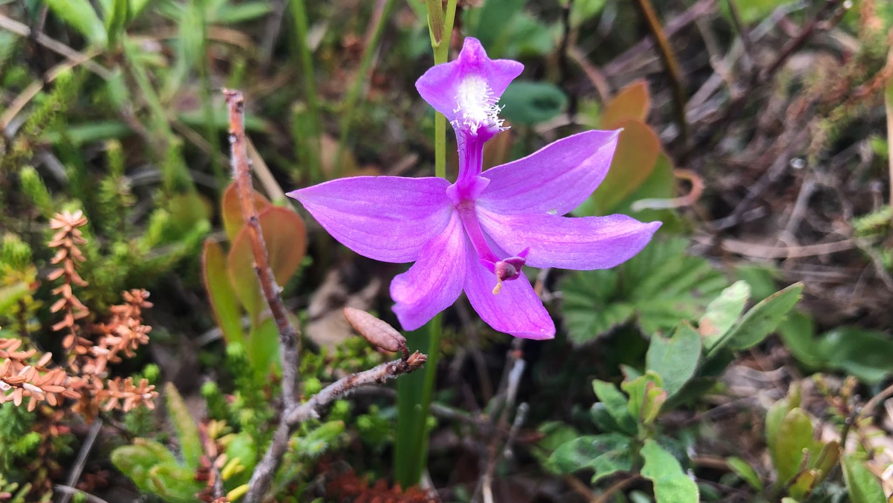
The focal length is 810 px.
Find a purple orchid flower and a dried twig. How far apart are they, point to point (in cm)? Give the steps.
Purple orchid flower: pixel (481, 212), depth ≈ 9.6 cm
Dried twig: pixel (261, 250), depth ≈ 9.8 cm
Gap across the image ≈ 2.7 cm
Depth gap = 9.8 - 9.6 = 0.2 cm
Total distance = √(gap across the image² + depth gap²) = √(2.7² + 0.2²) = 2.7 cm
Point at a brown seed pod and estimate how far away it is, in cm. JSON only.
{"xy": [376, 331], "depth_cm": 8.3}
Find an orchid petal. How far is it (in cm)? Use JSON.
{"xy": [569, 238], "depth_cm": 9.3}
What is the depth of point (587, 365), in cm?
13.1
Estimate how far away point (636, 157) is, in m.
0.127
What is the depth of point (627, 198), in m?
0.135
